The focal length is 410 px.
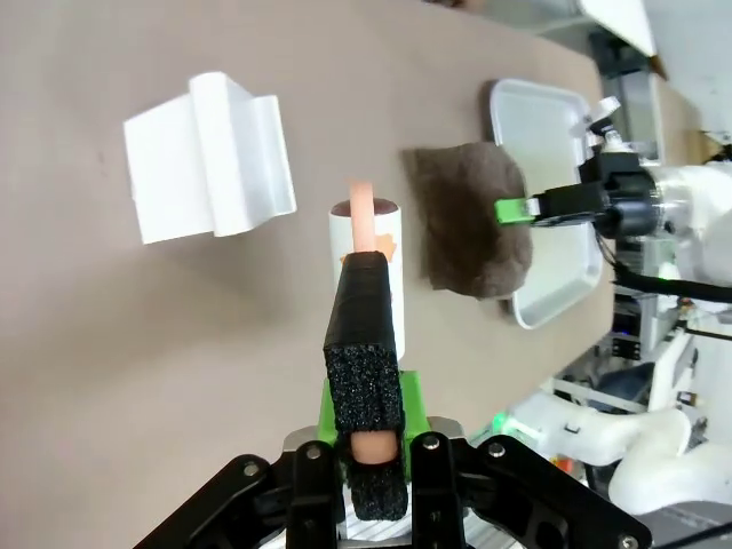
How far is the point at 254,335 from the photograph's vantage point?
1.199 feet

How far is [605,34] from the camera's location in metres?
2.434

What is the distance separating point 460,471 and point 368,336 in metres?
0.044

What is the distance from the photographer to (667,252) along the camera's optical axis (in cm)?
163.2

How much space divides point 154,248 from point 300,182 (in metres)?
0.146

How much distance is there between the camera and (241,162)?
256 mm

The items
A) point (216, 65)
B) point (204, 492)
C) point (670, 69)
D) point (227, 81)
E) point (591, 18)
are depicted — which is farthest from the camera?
point (670, 69)

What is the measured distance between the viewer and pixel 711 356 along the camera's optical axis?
2519 millimetres

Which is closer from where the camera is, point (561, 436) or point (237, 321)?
point (237, 321)

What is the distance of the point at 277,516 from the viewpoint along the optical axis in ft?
0.324

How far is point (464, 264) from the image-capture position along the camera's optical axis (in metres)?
0.429

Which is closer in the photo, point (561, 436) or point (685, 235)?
point (685, 235)

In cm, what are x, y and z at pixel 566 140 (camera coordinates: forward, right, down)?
(63.6, 33.8, -27.3)

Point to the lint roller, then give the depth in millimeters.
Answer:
[366,246], 175 millimeters

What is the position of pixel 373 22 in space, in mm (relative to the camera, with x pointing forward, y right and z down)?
(389, 0, -303)

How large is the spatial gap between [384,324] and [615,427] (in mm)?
830

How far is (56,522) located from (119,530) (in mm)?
66

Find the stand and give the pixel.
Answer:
(212, 154)

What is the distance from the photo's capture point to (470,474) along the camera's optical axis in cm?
10.1
